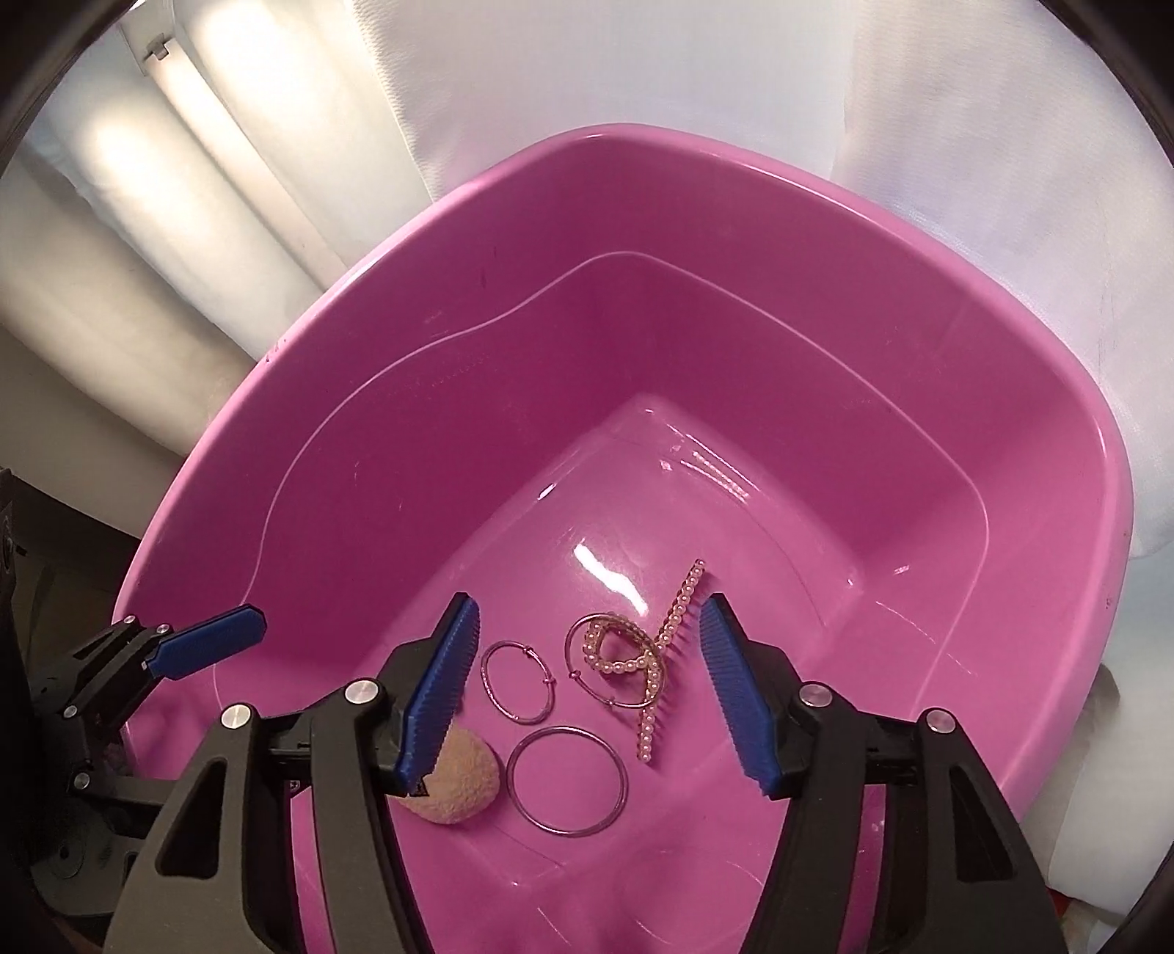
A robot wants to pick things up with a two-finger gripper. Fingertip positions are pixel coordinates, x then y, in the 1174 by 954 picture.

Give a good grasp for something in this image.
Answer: [[568, 631], [690, 664]]

